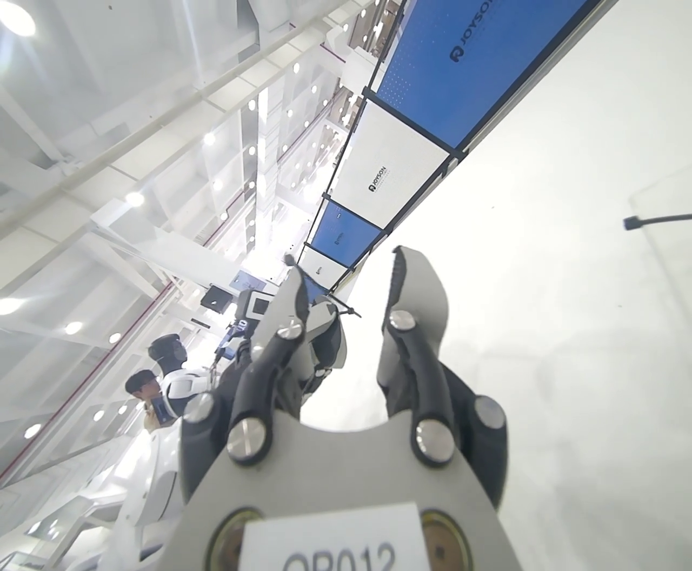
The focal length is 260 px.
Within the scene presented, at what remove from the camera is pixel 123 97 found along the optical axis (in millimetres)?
5036

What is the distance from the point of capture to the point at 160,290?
7074 millimetres

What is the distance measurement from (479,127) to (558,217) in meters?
2.48

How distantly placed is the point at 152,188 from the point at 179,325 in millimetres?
3741

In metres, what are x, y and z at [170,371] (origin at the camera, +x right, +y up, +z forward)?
(-1.200, -0.653, 1.591)

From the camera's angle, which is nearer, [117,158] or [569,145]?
[569,145]

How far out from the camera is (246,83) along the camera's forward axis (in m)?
6.45

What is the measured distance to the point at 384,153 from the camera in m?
2.57

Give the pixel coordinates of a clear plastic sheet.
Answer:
(667, 261)

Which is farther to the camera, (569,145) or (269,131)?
(269,131)

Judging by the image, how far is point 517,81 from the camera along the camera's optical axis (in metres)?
1.82

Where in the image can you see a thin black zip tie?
(350, 310)

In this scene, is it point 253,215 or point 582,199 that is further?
point 253,215

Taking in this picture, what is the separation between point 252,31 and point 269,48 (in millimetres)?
518

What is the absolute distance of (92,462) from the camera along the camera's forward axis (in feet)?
19.46

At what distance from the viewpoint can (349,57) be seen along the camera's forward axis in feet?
26.32

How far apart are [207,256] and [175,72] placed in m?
4.29

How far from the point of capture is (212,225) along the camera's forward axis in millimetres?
7605

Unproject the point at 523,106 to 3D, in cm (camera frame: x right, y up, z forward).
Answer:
(25.6, 24.8, 36.3)
